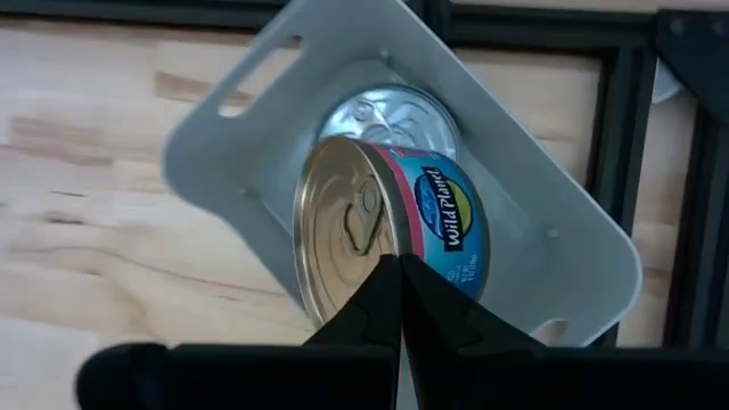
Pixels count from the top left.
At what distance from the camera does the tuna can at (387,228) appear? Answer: Approx. 12.4 cm.
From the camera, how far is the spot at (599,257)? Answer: Approx. 17.2 cm.
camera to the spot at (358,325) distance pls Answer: Approx. 6.4 cm.
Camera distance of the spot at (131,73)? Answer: Approx. 27.2 cm.
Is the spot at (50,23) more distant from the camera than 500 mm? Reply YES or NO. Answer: NO.
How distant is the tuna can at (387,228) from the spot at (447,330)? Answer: Approx. 6.3 cm.
